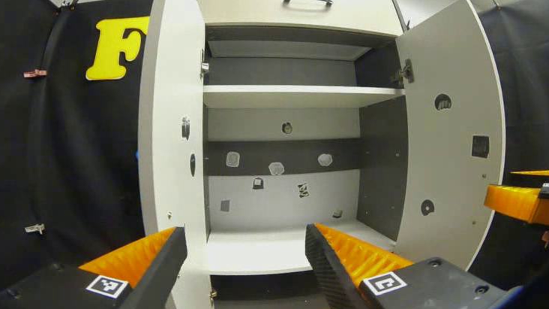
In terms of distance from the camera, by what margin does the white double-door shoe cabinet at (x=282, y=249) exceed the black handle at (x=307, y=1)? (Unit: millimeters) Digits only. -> 184
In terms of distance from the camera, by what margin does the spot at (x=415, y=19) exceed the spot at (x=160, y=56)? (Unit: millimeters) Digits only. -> 1186
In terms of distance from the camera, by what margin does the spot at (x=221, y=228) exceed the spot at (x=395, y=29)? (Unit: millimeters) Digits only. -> 325
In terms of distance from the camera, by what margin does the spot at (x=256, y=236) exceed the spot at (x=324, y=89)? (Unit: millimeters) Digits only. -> 255
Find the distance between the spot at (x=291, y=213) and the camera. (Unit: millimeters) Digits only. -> 826
